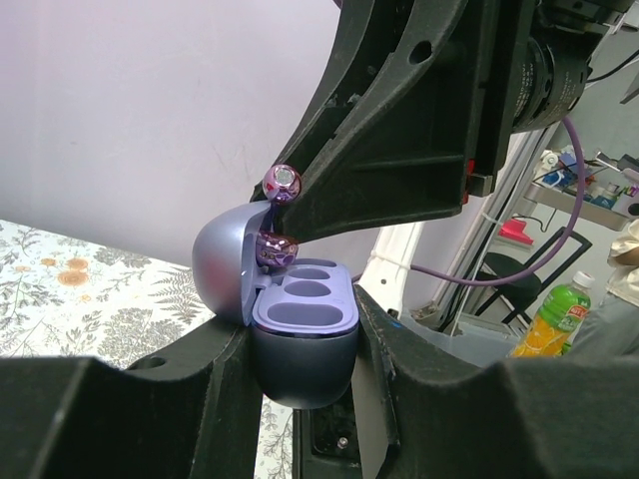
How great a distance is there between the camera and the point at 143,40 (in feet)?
1.95

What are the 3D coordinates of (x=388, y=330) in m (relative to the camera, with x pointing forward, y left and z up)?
(0.095, -0.019, -0.021)

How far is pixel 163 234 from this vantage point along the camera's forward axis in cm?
72.4

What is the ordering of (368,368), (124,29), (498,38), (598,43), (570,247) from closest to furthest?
(368,368) → (498,38) → (598,43) → (124,29) → (570,247)

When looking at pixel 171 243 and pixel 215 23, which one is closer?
pixel 215 23

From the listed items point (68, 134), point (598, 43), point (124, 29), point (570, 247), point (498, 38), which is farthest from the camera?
point (570, 247)

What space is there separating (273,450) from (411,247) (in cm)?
28.3

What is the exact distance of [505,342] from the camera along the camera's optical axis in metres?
0.81

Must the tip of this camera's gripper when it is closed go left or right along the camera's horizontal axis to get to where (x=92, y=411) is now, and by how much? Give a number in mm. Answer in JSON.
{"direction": "left", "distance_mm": 20}

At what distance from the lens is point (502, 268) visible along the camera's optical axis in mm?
1701

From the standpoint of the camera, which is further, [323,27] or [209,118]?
[209,118]

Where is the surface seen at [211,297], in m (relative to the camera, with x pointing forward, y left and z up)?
(0.091, 0.023, -0.013)

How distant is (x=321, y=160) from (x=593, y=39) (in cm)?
18.6

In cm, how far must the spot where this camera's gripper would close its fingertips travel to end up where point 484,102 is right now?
10.3

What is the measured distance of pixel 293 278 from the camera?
11.6 centimetres

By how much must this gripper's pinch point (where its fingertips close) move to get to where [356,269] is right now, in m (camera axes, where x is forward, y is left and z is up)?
(0.637, -0.092, -0.036)

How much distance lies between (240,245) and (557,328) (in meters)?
0.74

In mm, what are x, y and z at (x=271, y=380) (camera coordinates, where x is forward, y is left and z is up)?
(92, 10, -32)

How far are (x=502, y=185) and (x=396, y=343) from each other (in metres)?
0.70

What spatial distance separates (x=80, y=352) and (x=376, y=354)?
1.618ft

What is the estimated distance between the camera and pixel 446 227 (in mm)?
747

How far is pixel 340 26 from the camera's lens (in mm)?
171

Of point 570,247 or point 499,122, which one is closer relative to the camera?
point 499,122

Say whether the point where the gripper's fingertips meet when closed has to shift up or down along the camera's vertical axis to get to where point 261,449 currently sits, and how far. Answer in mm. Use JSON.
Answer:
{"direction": "down", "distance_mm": 208}

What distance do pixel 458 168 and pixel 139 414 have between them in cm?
14.2

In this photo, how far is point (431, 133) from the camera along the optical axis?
0.514 feet

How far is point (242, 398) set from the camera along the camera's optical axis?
9.4 centimetres
